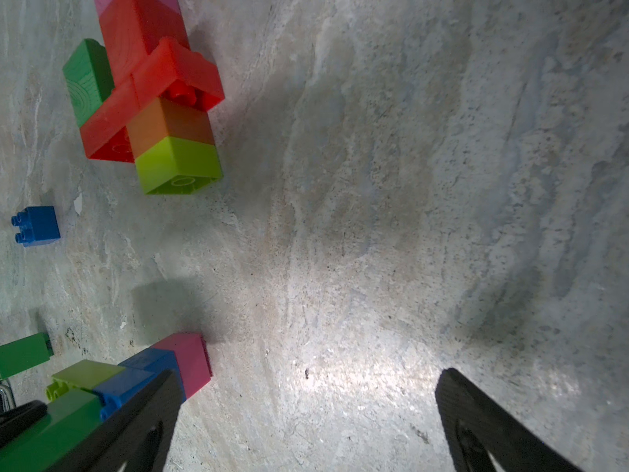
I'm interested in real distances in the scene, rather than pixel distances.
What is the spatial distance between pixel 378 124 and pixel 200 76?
9.7 centimetres

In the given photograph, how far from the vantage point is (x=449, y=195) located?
0.366 feet

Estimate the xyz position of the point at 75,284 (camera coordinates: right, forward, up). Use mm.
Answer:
(-239, 253, -45)

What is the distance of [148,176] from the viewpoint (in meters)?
0.140

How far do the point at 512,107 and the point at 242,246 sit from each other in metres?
0.139

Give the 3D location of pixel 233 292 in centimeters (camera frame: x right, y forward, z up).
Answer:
(-5.1, 16.5, -3.3)

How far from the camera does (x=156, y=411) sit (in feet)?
0.272

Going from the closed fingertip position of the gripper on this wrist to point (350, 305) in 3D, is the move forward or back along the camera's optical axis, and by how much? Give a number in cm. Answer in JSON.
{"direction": "forward", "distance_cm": 3.8}

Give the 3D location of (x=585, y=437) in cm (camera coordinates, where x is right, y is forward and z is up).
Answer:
(9.9, 10.2, -6.9)

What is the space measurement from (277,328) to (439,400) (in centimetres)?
8.6

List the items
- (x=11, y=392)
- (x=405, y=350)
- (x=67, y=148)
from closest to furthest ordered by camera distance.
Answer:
(x=405, y=350), (x=67, y=148), (x=11, y=392)

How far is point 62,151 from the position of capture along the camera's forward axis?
239 millimetres

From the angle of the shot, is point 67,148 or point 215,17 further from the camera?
point 67,148

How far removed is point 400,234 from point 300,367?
0.089 m

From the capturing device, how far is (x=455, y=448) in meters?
0.090

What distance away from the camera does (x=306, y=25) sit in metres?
0.128

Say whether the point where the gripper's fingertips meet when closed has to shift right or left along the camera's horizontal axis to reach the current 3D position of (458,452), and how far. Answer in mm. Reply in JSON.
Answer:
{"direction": "right", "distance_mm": 50}

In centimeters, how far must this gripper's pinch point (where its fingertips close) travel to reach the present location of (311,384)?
5.9

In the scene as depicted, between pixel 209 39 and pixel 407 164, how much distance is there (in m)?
0.135

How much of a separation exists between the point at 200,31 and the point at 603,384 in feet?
0.795

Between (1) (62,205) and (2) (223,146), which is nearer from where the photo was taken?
(2) (223,146)

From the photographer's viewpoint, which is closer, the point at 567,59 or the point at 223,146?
the point at 567,59

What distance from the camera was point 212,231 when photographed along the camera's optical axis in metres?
0.167

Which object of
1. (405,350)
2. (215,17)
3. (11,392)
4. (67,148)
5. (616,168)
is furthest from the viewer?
(11,392)

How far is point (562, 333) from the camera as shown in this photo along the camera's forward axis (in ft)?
0.333

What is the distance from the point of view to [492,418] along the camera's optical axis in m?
0.073

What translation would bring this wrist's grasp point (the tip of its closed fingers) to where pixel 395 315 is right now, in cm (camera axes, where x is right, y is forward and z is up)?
(4.1, 3.0, 1.6)
